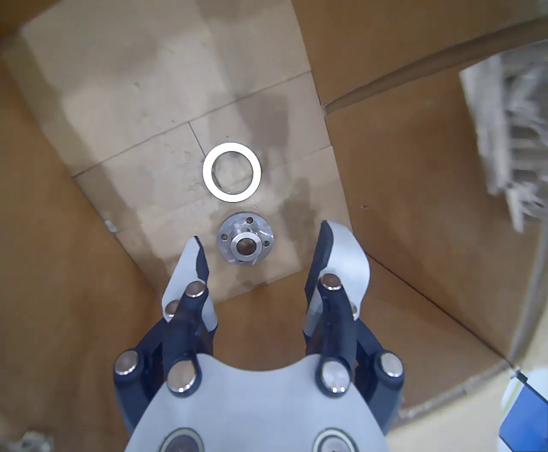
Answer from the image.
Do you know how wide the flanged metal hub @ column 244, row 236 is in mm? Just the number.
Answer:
55
